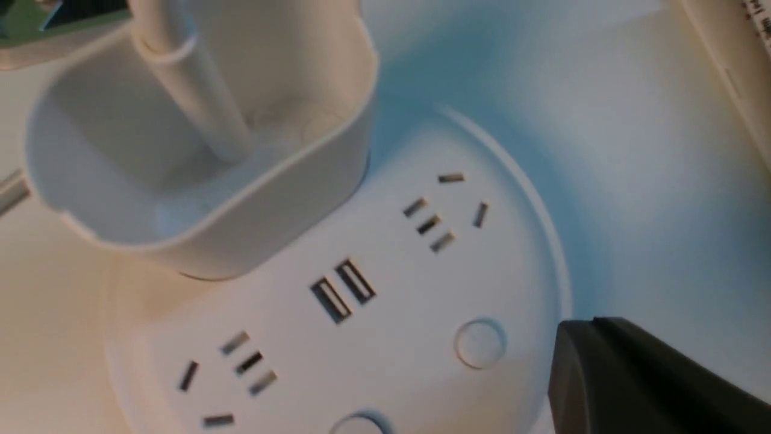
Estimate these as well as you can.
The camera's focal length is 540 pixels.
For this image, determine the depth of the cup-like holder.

Approximately 14.6 cm.

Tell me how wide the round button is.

That'd be about 1.3 cm.

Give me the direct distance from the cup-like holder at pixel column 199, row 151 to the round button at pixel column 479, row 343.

9.0 cm or so.

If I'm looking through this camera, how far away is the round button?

I'd estimate 13.9 cm.

